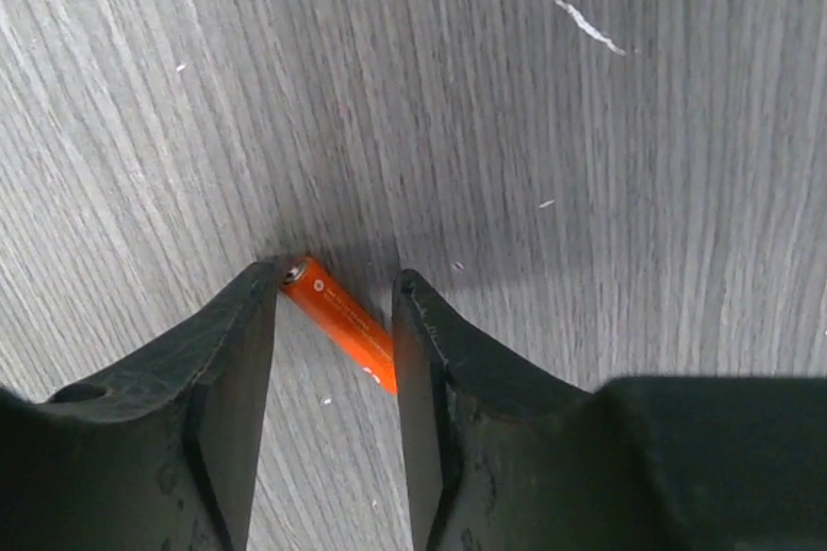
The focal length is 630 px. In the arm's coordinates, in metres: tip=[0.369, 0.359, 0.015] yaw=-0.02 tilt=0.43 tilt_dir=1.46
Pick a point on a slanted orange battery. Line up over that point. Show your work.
Slanted orange battery: pixel (341, 322)
Spot straight below the gripper: (330, 275)
Offset right in the picture ≈ 0.003 m
Offset up in the picture ≈ -0.011 m
Picture right, in the arm's axes = (cos(yaw), sin(yaw)) = (cos(-0.02), sin(-0.02)) = (1.000, -0.020)
Picture up, in the arm's axes = (-sin(yaw), cos(yaw)) = (0.020, 1.000)
Move = offset right · picture right + offset up · picture up = 0.003 · (1.000, -0.020) + (-0.011) · (0.020, 1.000) = (0.003, -0.011) m
Target = tip + move = (0.369, 0.359) + (0.003, -0.011) = (0.372, 0.348) m
Distance to move = √(0.003² + (-0.011)²) = 0.011 m
Lined up before the move (within 0.02 m)? 0.011 < 0.02, so yes
